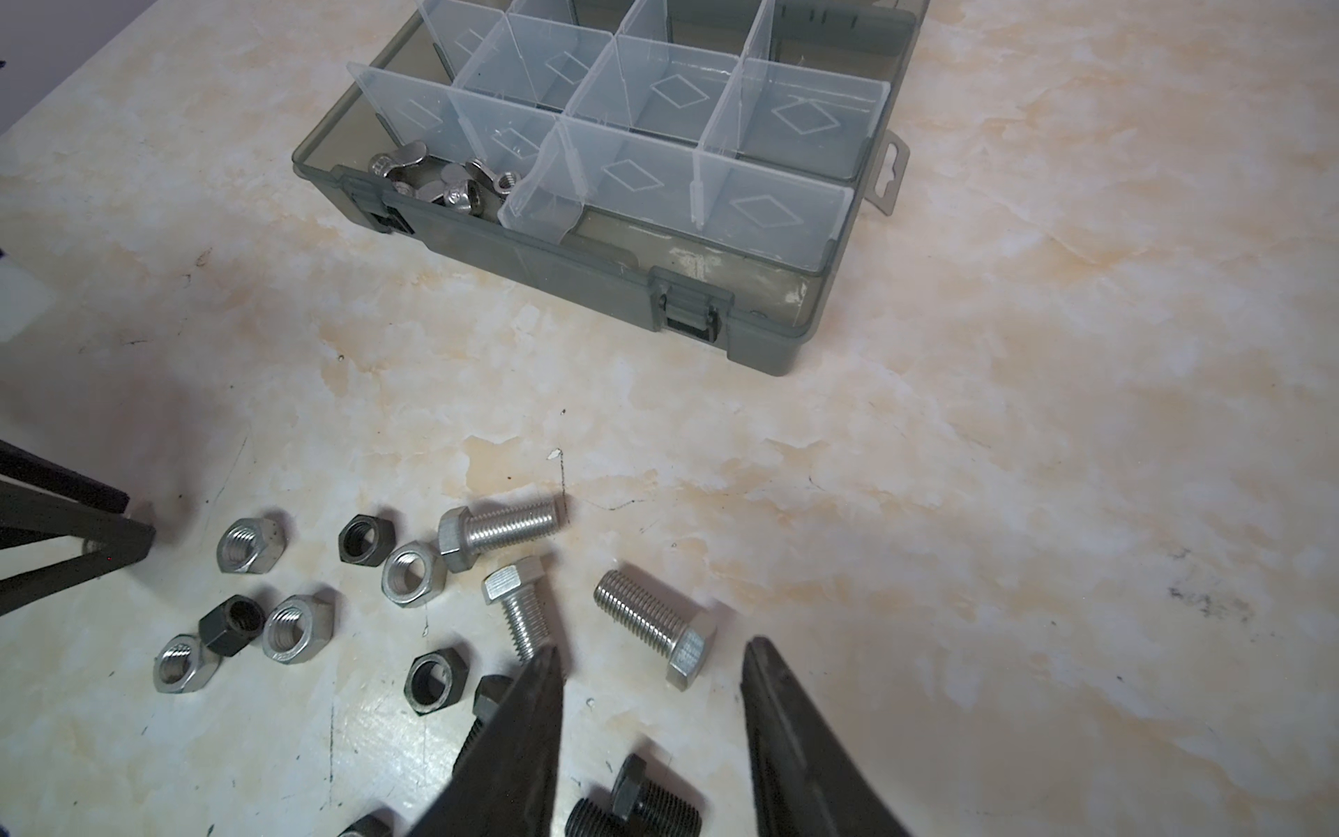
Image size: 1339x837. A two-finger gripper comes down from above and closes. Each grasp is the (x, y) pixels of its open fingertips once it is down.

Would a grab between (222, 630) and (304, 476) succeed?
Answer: No

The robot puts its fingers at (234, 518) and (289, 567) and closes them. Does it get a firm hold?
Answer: Yes

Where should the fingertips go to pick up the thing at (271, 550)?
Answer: [[207, 534], [309, 564]]

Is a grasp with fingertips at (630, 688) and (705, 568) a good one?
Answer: Yes

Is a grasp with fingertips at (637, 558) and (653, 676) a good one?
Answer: No

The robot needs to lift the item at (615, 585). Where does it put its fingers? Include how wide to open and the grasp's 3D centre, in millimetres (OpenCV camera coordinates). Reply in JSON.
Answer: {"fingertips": [[627, 666], [672, 573]], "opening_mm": 38, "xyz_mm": [-1, 86, 196]}

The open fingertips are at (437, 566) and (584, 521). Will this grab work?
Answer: Yes

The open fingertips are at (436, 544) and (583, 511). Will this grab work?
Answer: Yes

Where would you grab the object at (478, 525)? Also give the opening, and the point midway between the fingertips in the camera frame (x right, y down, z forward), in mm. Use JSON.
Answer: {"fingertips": [[421, 545], [600, 520]], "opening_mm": 85, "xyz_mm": [-66, 58, 216]}

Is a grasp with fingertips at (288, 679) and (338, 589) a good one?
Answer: Yes

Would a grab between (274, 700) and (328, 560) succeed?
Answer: Yes

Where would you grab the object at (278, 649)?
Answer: [[292, 691], [318, 568]]

